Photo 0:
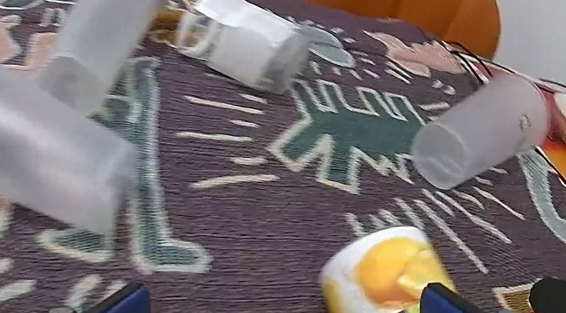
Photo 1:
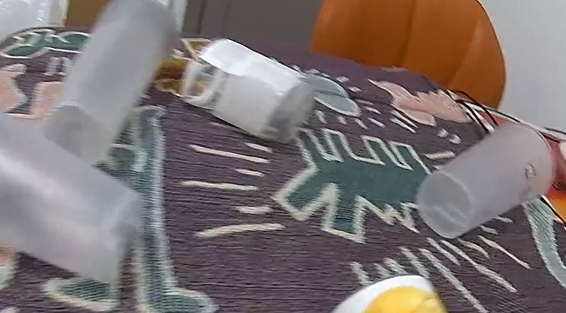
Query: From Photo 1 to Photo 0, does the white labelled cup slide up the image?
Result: yes
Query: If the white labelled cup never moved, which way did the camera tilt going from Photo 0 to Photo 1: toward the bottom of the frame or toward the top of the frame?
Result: toward the top of the frame
